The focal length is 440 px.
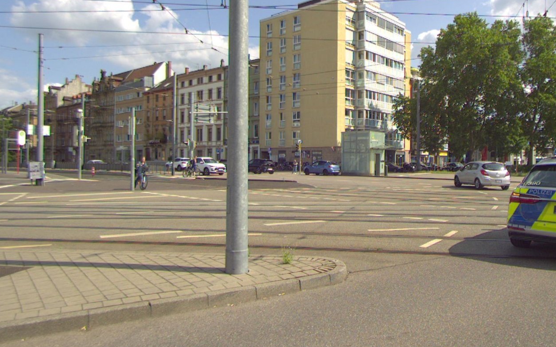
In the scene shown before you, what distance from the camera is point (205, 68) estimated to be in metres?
78.8

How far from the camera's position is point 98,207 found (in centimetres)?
1243

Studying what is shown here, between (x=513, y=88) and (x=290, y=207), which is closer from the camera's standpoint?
(x=290, y=207)

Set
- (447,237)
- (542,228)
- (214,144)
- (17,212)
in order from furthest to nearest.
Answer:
(214,144), (17,212), (447,237), (542,228)

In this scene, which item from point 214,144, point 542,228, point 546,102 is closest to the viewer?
point 542,228

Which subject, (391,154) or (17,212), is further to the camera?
(391,154)

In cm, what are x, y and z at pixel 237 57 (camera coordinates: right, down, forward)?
(-45, -127, 496)

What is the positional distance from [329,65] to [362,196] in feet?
150

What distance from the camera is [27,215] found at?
10.8 metres

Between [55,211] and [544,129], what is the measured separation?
2155 inches

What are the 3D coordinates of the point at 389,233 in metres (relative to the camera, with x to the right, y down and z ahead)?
(2.09, 1.08, 8.02)

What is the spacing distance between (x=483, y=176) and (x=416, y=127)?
3378 centimetres

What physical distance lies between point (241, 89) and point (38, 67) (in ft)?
76.3

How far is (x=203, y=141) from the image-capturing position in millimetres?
79577

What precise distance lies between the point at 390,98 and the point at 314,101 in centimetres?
1046

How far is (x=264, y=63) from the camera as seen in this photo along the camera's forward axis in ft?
223

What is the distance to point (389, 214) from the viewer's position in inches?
413

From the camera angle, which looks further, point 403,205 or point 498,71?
point 498,71

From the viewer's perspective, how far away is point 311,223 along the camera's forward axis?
908 cm

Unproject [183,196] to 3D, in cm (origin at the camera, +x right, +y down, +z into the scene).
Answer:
(-330, 76, 1590)

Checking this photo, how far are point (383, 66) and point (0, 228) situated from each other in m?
61.2

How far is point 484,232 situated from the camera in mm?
7979

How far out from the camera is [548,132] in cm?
4999
